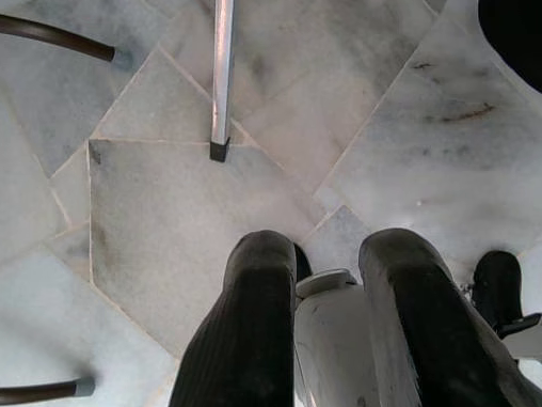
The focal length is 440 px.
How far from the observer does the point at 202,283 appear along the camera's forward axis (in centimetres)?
63.8

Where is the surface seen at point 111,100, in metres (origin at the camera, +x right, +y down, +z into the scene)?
(-0.232, -0.149, 0.648)

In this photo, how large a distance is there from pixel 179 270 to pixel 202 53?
1.055ft

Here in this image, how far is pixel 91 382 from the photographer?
62.8cm

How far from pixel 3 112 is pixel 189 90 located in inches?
10.55

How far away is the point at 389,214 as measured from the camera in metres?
0.642

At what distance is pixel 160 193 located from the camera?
0.642 m

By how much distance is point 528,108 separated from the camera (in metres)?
0.649

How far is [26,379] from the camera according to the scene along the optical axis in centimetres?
63.2

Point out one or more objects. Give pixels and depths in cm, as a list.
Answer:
- marble floor (146,201): 64.2 cm

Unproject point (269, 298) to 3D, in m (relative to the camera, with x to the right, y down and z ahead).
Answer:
(0.000, 0.016, 0.072)

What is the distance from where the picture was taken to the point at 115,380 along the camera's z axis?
2.076ft

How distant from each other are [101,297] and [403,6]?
62.7 centimetres

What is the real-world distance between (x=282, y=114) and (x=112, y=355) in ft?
1.421

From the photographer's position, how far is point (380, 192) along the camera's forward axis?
2.110 ft
